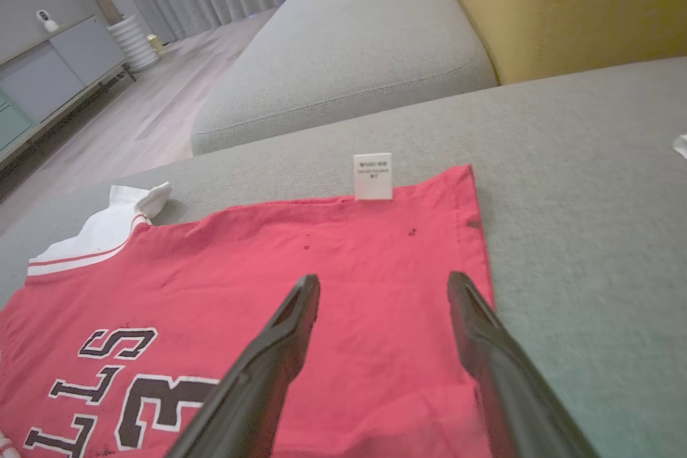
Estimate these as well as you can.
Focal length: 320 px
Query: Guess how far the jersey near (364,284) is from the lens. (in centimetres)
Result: ~18.9 centimetres
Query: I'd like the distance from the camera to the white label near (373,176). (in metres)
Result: ~0.223 metres
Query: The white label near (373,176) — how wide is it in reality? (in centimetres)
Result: ~2.7 centimetres
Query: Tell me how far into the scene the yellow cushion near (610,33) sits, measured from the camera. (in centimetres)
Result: ~36.9 centimetres
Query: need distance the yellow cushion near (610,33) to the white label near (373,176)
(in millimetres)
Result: ~384 millimetres
